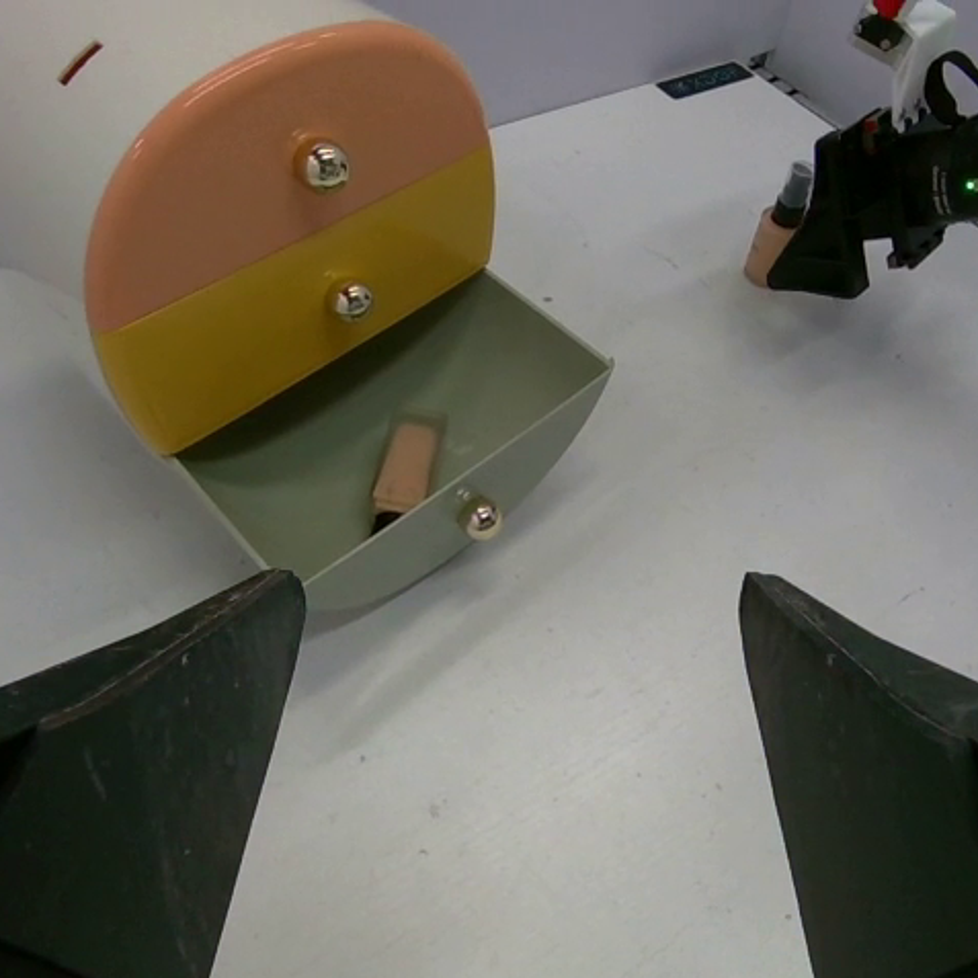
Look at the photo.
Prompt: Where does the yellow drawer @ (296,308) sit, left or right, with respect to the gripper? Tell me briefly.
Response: The yellow drawer @ (296,308) lies to the gripper's left.

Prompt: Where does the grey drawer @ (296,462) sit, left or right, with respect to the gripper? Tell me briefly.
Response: The grey drawer @ (296,462) lies to the gripper's left.

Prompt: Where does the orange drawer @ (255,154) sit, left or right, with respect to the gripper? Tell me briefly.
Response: The orange drawer @ (255,154) lies to the gripper's left.

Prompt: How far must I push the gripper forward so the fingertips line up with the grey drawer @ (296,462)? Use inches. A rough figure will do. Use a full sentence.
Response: Projected onto the approach axis, the distance from the fingertips to the grey drawer @ (296,462) comes to 9 in.

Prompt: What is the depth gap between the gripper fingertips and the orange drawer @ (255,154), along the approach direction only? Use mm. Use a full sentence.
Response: The fingertips would draw even with the orange drawer @ (255,154) after a forward move of 220 mm.

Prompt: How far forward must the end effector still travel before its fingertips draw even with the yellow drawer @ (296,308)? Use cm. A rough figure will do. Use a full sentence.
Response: The yellow drawer @ (296,308) lies ahead of the gripper tips, along the gripper axis, by 23 cm.

